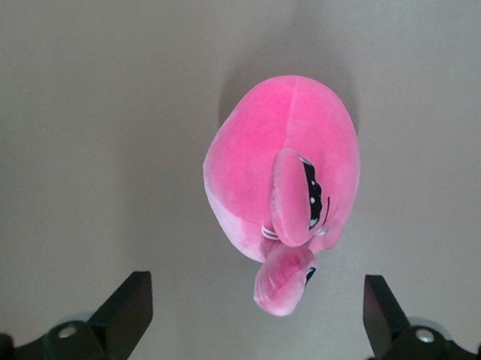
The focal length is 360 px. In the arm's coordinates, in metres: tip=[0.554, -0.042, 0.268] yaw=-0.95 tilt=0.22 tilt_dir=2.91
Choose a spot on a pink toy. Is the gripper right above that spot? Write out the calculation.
Pink toy: pixel (281, 161)
Going straight down, the gripper lands at: (282, 234)
Gap right in the image: about -0.001 m
Gap up in the image: about 0.044 m
Image right, in the arm's axes = (cos(yaw), sin(yaw)) = (cos(-0.95), sin(-0.95)) = (0.582, -0.813)
Image up, in the arm's axes = (-sin(yaw), cos(yaw)) = (0.813, 0.582)
Move = gap right * image right + gap up * image up = -0.001 * (0.582, -0.813) + 0.044 * (0.813, 0.582) = (0.035, 0.026) m
New position = tip + move = (0.554, -0.042) + (0.035, 0.026) = (0.589, -0.016) m
Length of the move = sqrt(0.035^2 + 0.026^2) = 0.044 m
Lined up (within 0.02 m)? 0.044 >= 0.02, so no
